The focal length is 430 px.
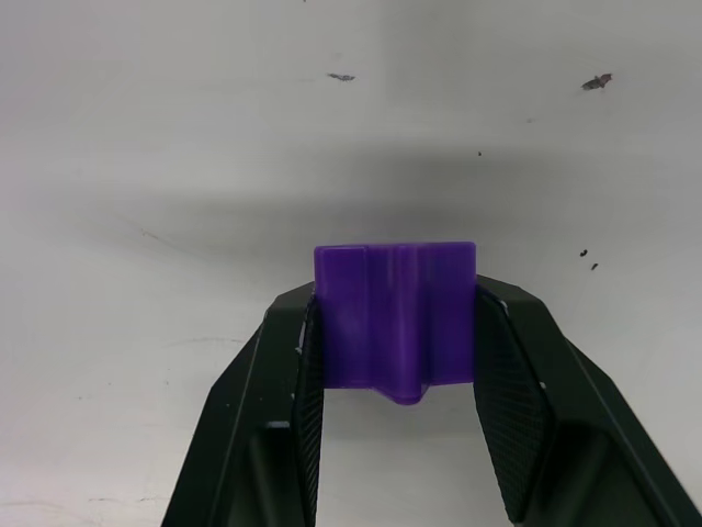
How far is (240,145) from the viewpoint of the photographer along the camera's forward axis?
101mm

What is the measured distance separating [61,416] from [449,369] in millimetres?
93

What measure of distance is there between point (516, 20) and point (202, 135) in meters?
0.079

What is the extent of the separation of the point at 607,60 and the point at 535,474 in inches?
3.72

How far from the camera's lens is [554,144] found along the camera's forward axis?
0.334 ft

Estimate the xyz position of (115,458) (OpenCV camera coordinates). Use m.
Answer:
(-0.057, 0.048, 0.103)

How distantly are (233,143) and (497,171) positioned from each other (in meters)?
0.063

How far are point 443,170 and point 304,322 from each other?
5.2 centimetres

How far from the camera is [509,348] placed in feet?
0.222

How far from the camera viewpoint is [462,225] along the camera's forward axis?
0.335 feet

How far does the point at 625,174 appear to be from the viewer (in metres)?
0.102

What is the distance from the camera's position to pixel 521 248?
0.102 metres

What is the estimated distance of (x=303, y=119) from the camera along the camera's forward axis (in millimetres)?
101

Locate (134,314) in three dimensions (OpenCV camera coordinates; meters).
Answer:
(-0.052, 0.013, 0.102)

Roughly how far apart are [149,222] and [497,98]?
88mm

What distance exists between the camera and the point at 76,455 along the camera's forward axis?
0.338 feet

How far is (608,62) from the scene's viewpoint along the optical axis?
0.332 feet

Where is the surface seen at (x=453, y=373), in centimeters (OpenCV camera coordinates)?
(2.0, 2.2, 8.4)
